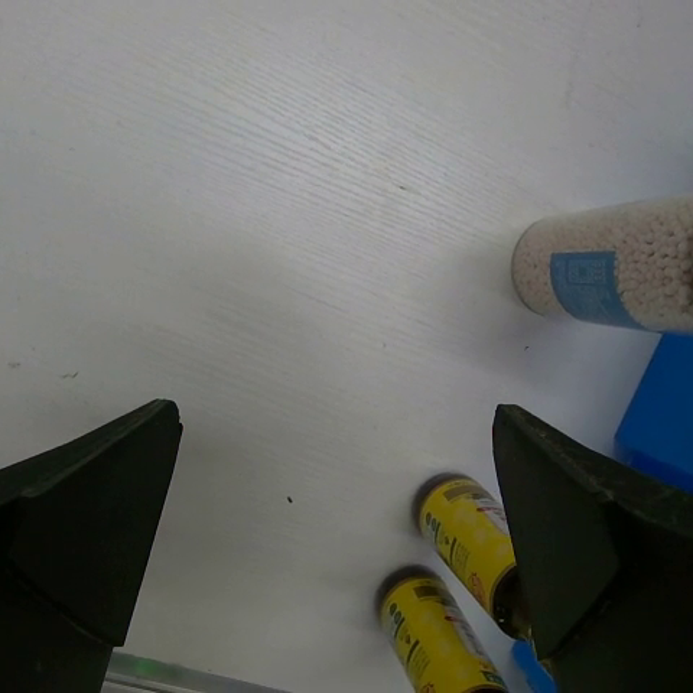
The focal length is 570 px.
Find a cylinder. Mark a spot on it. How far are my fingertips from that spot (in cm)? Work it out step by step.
Where the fingertips would meet: pixel (332, 415), depth ≈ 14.9 cm
Cylinder: pixel (439, 650), depth ≈ 26.5 cm
Forward = object depth - fingertip depth = 26.5 - 14.9 = 11.6 cm
Right of the fingertips ≈ 4.6 cm
Down from the fingertips ≈ 12.4 cm
Total distance = √(forward² + right² + down²) = √(11.6² + 4.6² + 12.4²) = 17.6 cm
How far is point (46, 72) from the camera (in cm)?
26.6
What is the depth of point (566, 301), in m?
0.282
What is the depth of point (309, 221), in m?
0.299
